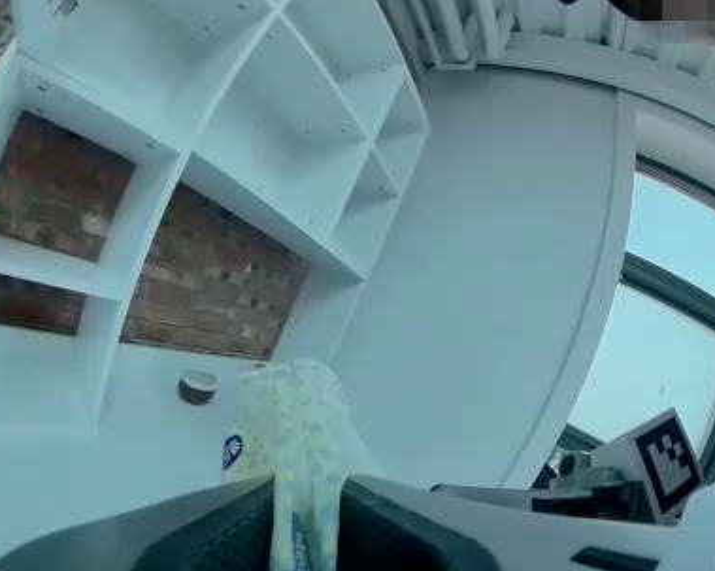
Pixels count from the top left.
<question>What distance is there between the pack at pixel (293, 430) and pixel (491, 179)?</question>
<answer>They're about 55 inches apart.</answer>
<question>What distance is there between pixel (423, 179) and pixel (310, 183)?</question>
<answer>They're about 28 inches apart.</answer>
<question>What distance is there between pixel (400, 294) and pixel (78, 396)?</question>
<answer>They're about 44 inches apart.</answer>
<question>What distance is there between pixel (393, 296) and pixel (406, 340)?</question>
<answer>They're about 8 inches apart.</answer>
